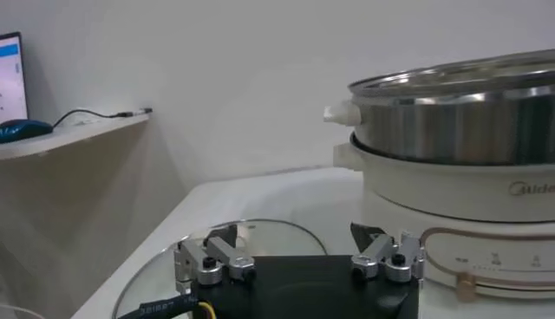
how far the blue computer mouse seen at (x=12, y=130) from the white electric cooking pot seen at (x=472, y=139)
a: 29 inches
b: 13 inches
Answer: a
